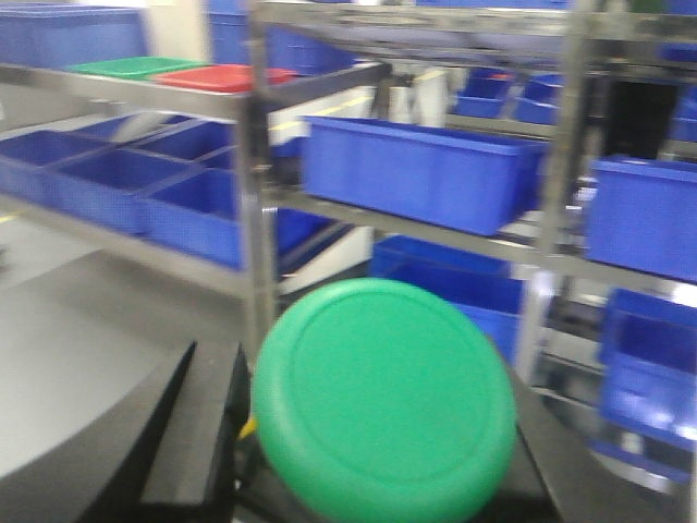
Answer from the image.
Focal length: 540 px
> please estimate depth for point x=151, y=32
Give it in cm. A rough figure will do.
roughly 181cm
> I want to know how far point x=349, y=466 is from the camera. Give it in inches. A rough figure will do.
roughly 3in
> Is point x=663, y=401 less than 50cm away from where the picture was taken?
no
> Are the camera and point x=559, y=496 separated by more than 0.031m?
yes
